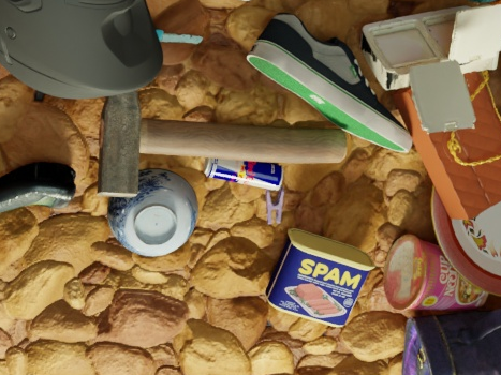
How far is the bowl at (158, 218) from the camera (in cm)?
119.6
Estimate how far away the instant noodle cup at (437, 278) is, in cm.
125.5
